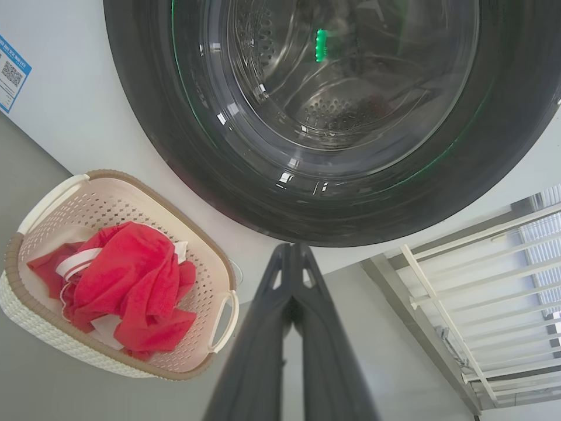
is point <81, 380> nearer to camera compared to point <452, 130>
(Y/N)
N.
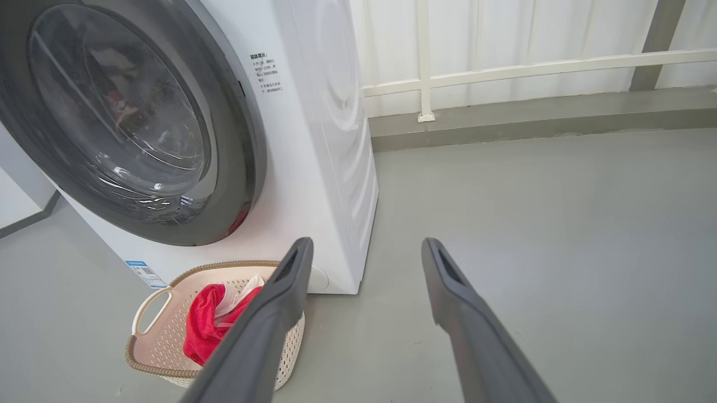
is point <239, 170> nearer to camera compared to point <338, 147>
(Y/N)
Y.
